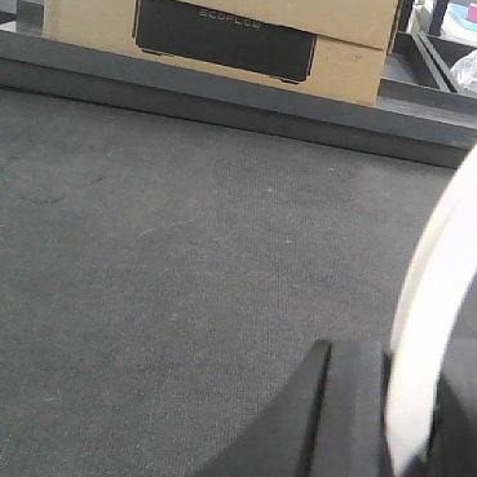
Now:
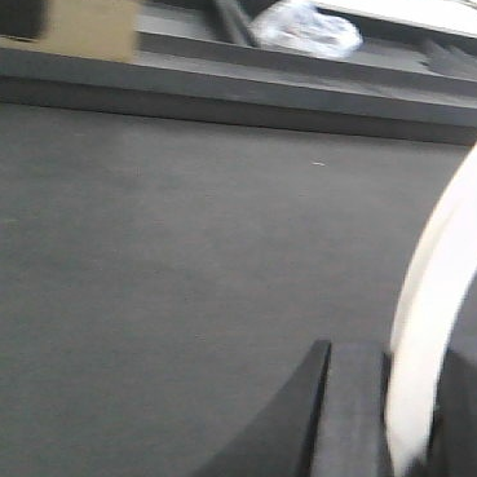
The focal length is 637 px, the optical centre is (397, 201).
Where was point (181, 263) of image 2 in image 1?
[378, 278]
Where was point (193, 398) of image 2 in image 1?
hidden
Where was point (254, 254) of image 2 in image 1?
hidden
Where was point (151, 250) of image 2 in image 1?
[353, 263]
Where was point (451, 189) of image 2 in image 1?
moved
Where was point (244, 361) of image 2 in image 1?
hidden
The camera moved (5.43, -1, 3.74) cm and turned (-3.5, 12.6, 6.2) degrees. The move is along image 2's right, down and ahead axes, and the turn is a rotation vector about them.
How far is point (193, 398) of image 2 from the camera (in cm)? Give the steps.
In image 1: hidden, so can't triangulate
Depth: about 52.7 cm
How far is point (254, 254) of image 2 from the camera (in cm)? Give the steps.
In image 1: hidden, so can't triangulate
Depth: about 73.3 cm
